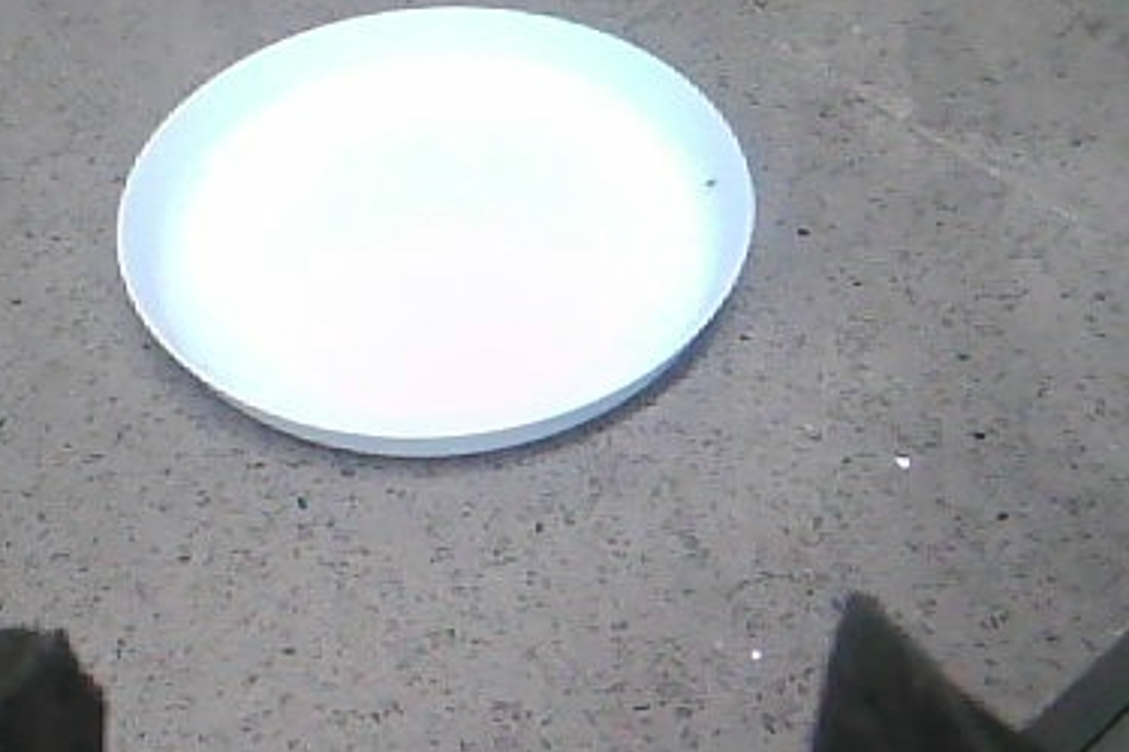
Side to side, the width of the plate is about 182 mm.
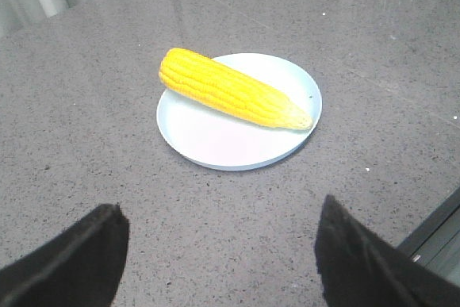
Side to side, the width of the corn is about 46 mm.
